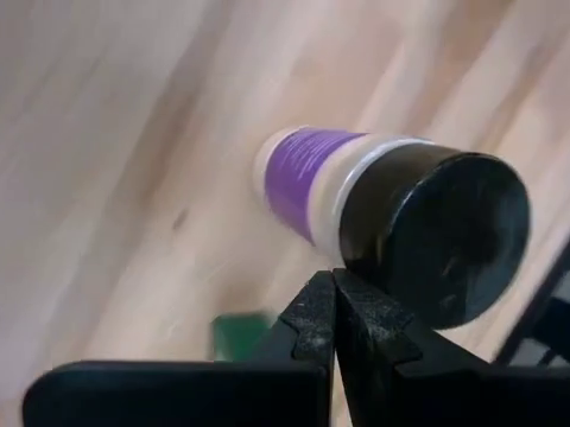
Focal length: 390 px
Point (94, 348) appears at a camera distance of 18.2 cm.
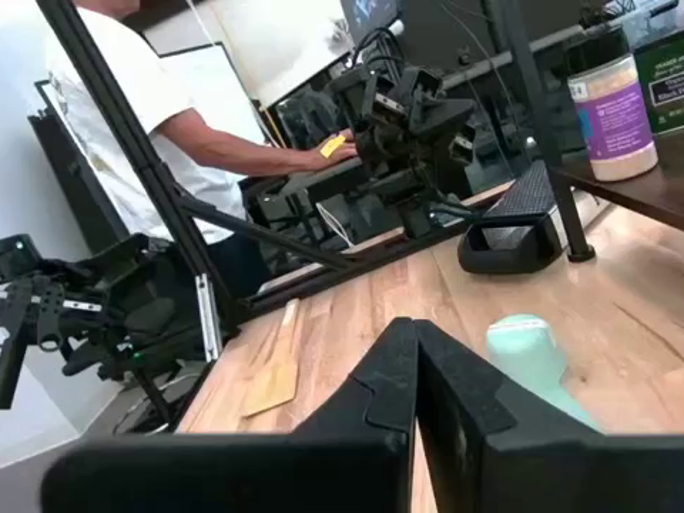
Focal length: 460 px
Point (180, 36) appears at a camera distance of 333.5 cm.
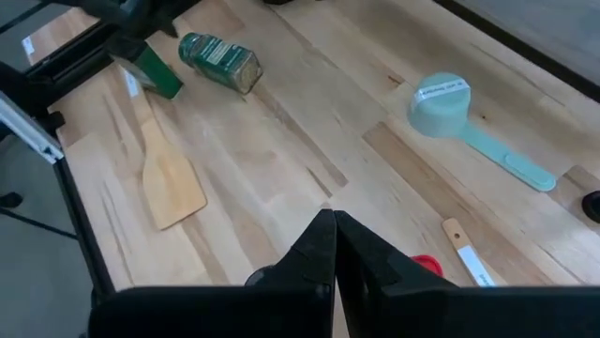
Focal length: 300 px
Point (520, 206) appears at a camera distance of 28.3 cm.
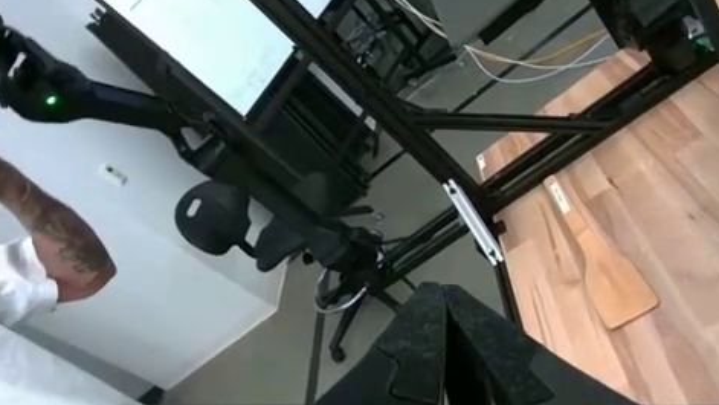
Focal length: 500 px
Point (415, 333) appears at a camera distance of 7.7 cm.
